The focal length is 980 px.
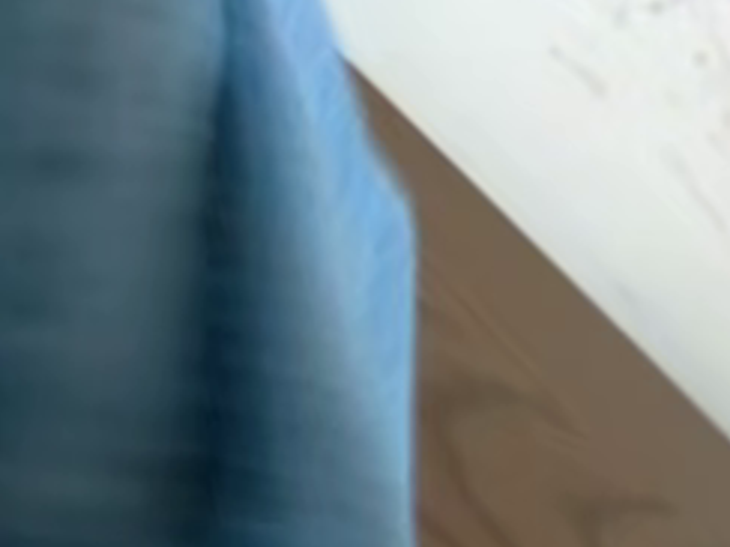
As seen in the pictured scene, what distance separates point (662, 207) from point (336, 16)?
0.172 metres

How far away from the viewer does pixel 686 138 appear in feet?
1.333

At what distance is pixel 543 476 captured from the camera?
15.83 inches

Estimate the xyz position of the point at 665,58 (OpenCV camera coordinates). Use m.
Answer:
(0.106, -0.078, 0.373)

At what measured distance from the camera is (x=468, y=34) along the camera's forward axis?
367 mm

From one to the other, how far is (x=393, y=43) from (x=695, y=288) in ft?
0.679

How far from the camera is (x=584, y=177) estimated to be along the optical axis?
1.402 ft

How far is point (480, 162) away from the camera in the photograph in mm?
421

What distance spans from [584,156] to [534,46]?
6.4cm

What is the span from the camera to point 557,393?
0.429 m

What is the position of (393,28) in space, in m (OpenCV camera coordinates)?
(0.009, -0.090, 0.366)

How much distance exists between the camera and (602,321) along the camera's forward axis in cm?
48.2

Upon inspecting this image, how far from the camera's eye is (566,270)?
1.569 ft

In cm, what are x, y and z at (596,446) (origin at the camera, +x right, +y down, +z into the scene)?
(10.0, 7.7, 44.7)

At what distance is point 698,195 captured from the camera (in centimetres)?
43.2
